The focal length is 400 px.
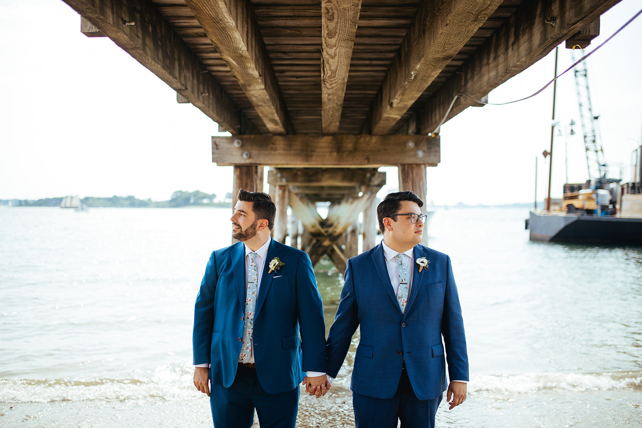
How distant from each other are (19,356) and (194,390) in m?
3.86

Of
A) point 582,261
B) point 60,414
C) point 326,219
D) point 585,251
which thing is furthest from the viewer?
point 585,251

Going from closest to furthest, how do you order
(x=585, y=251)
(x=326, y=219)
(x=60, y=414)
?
1. (x=60, y=414)
2. (x=326, y=219)
3. (x=585, y=251)

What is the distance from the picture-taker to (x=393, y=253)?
86.1 inches

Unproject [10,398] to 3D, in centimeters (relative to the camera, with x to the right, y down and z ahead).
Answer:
(-327, 195, 425)

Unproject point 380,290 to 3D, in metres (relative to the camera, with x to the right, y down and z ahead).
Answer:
(0.31, 0.40, 2.09)

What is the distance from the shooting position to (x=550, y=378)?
192 inches

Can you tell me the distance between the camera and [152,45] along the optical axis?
2.66 m

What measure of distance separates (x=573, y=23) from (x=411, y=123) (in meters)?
3.35

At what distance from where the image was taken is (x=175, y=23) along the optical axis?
2.95m

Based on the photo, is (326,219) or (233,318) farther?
(326,219)

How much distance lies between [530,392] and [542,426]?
34.6 inches

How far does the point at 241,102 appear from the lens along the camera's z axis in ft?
16.4

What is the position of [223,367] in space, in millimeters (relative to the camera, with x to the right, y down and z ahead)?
(-516, 810, 2129)

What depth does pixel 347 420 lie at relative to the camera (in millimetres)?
3449

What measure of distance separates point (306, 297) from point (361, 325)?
337 mm

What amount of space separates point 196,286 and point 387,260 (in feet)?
40.4

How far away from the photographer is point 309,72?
3855 millimetres

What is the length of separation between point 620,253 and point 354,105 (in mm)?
26080

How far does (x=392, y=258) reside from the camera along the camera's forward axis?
7.17ft

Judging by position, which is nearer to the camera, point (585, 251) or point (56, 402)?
point (56, 402)

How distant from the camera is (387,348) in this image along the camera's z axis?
2.04 metres

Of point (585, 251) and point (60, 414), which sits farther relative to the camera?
point (585, 251)
